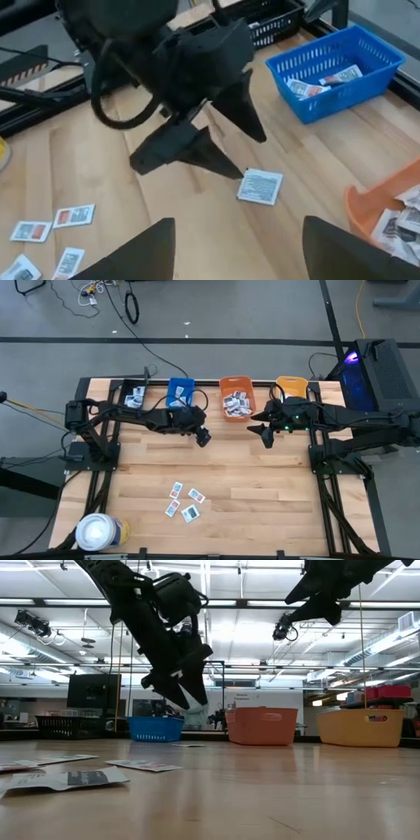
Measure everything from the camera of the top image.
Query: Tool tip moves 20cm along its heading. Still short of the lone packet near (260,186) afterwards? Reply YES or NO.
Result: YES
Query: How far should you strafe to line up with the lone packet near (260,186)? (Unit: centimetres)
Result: 5.2 to the right
